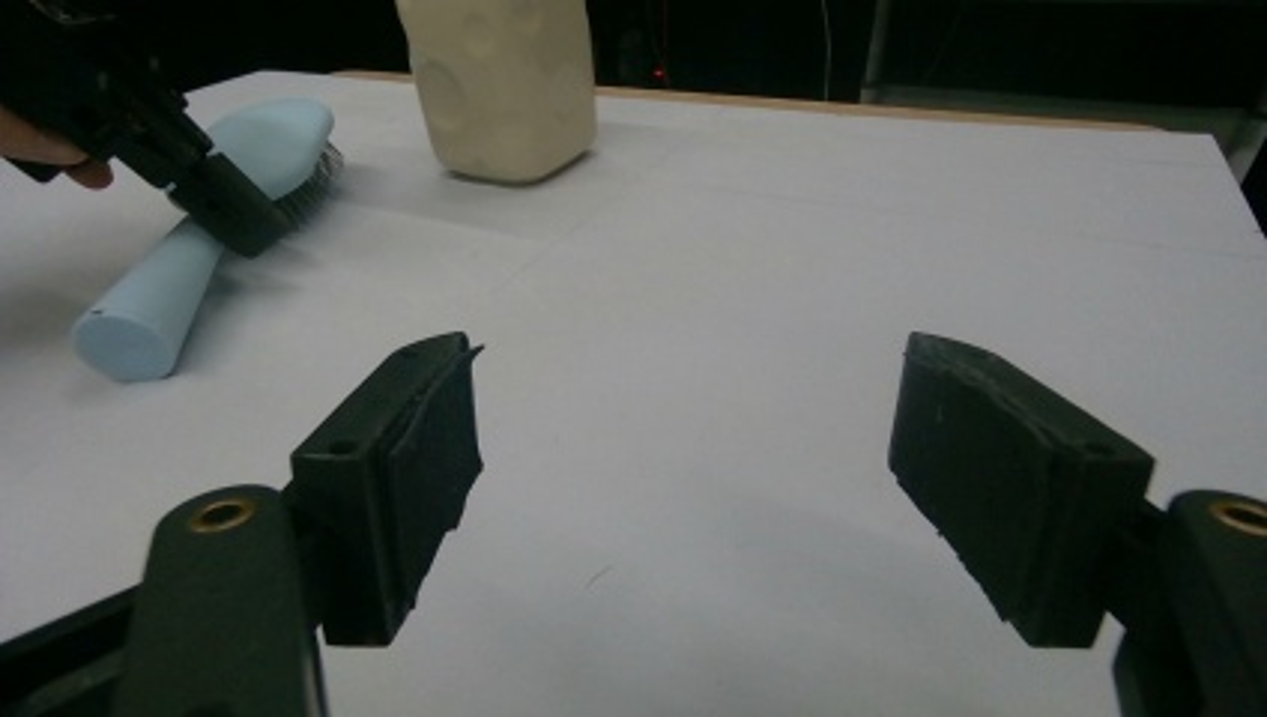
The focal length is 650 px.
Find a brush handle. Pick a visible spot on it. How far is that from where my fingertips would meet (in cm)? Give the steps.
Where the fingertips would meet: at (683, 396), depth ≈ 11.2 cm
Brush handle: at (129, 333), depth ≈ 22.2 cm
Ahead = object depth - fingertip depth = 22.2 - 11.2 = 11.0 cm
Right of the fingertips ≈ -18.2 cm
Down from the fingertips ≈ -1.5 cm
Total distance = √(ahead² + right² + down²) = √(11.0² + (-18.2)² + (-1.5)²) = 21.3 cm
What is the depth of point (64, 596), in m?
0.16
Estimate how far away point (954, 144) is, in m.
0.38
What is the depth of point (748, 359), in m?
0.22
